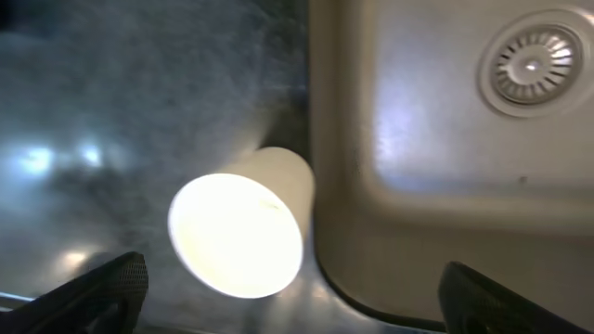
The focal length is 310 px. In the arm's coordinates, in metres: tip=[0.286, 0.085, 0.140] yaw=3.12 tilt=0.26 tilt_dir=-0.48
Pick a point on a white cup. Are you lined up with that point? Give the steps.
White cup: at (219, 228)
Going straight down, the gripper lands at: (358, 106)
Gap right in the picture ~ -0.060 m
Gap up in the picture ~ -0.034 m
Picture right, in the arm's axes = (cos(yaw), sin(yaw)) = (cos(3.12), sin(3.12)) = (-1.000, 0.022)
Picture up, in the arm's axes = (-sin(yaw), cos(yaw)) = (-0.022, -1.000)
Move = gap right * picture right + gap up * picture up = -0.060 * (-1.000, 0.022) + (-0.034) * (-0.022, -1.000) = (0.061, 0.033) m
New position = tip + move = (0.286, 0.085) + (0.061, 0.033) = (0.347, 0.118) m
Length of the move = sqrt(0.061**2 + 0.033**2) = 0.069 m
Lined up (within 0.02 m)? 0.069 >= 0.02, so no
